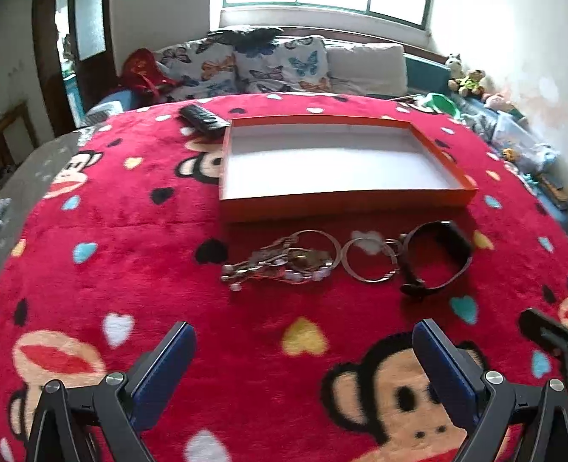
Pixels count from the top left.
Query: between pixel (364, 75) and pixel (408, 397) which is further from camera
Reply in plain English.
Result: Looks like pixel (364, 75).
Query: depth of pixel (477, 194)
(Unit: centimetres) Reply in plain English.
Result: Looks like 31 cm.
Query: How much deeper does pixel (245, 60) sit in the image than pixel (288, 272) (centimetres)? Reply in plain English.
Result: Around 122 cm deeper.
Query: Which has more distance from the camera: pixel (402, 398) or pixel (182, 90)? Reply in plain English.
Result: Pixel (182, 90) is more distant.
Query: Pixel (182, 90) and pixel (402, 398): distance (centimetres)? Reply in plain English.
Result: 178 cm
Query: What is the distance between pixel (477, 194) and pixel (408, 397), measured point to point (centimetres)? Reply in plain English.
Result: approx 31 cm
